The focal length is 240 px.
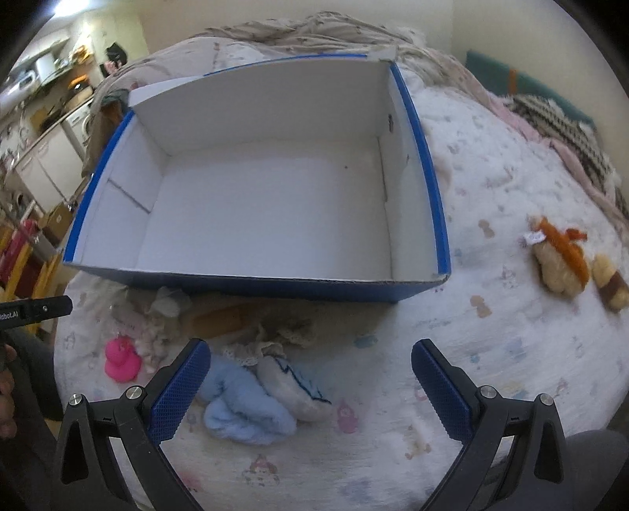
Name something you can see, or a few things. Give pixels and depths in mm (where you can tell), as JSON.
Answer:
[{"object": "box", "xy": [252, 285]}, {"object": "white toy", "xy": [293, 387], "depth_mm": 153}, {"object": "bed", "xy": [491, 204], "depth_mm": 269}, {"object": "blue sock", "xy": [244, 409], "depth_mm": 140}, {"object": "orange-scarfed plush", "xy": [560, 254]}]

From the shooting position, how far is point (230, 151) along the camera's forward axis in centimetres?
30.1

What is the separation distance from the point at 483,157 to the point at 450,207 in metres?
0.220

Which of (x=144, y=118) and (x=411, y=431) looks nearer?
(x=411, y=431)

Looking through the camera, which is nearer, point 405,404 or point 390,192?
point 405,404

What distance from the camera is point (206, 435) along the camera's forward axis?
161 mm

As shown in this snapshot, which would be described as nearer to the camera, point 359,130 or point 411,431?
point 411,431

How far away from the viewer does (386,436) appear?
0.517 feet

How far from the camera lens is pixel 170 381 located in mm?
70

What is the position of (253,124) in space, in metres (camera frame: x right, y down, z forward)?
(-0.078, -0.196, 0.270)

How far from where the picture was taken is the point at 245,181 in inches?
11.12

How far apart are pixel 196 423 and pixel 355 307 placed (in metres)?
0.185

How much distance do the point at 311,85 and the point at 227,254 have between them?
214mm

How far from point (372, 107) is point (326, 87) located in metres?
0.060

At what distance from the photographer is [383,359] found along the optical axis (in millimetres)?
194

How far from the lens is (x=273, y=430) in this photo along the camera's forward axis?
14.6 centimetres

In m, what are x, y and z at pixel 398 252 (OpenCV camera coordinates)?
(0.080, -0.019, 0.217)

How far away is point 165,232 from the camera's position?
0.275 m
